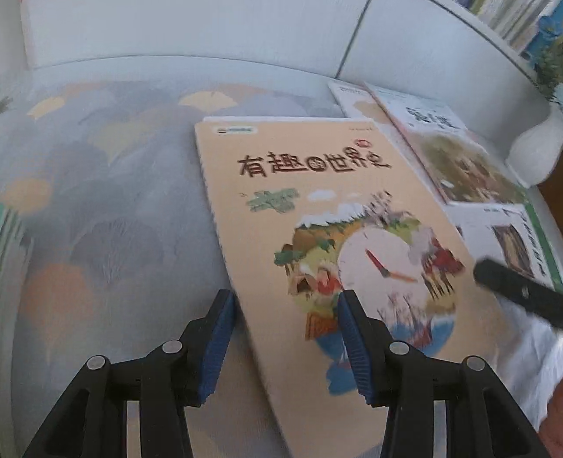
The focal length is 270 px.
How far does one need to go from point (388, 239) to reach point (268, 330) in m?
0.10

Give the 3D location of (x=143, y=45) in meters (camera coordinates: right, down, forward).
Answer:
(-0.187, -0.247, 0.262)

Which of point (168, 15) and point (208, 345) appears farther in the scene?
point (168, 15)

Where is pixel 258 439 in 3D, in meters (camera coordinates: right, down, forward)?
(-0.010, 0.092, 0.090)

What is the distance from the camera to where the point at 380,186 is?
0.613 ft

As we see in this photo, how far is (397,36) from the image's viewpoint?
0.27 meters

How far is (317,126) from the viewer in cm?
21.6

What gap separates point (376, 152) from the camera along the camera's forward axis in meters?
0.21

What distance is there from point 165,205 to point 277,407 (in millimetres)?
121

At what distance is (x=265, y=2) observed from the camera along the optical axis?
234 millimetres

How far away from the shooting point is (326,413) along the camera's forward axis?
96mm

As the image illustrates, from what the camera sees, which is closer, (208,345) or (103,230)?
(208,345)

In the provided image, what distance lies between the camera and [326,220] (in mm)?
158

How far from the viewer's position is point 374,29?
264mm

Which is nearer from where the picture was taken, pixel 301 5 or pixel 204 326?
pixel 204 326

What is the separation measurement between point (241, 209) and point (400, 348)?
11.0 cm

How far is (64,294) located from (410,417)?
15.4cm

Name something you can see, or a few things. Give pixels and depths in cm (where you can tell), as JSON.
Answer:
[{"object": "white cabinet", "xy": [201, 25], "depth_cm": 25.2}, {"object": "tablecloth", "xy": [114, 207], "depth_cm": 13.7}, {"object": "white vase", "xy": [536, 151]}]
